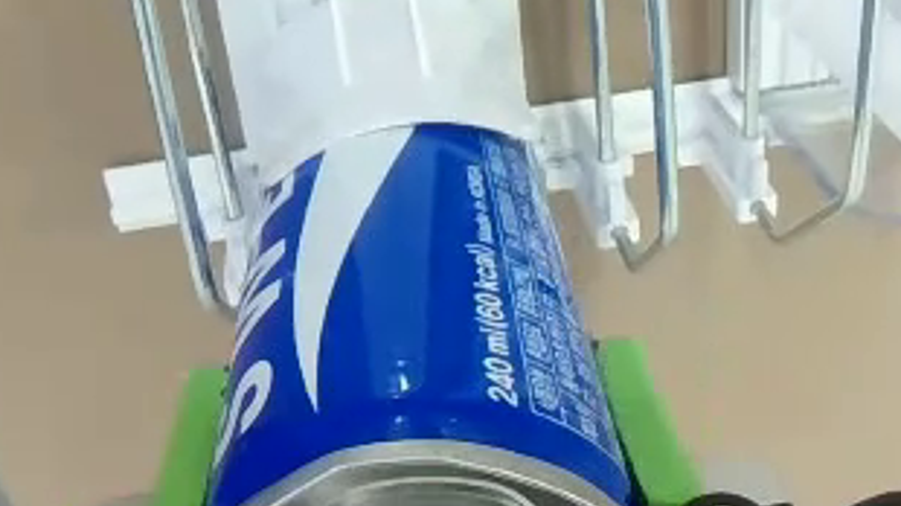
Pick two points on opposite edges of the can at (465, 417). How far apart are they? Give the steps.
Real span ≈ 4.5 cm
Endpoints: (222, 429), (609, 411)
Span in pixels = √((609 − 222)² + (429 − 411)²) = 387 px
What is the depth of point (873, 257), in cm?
27.8
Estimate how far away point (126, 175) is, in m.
0.242
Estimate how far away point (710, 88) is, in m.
0.244
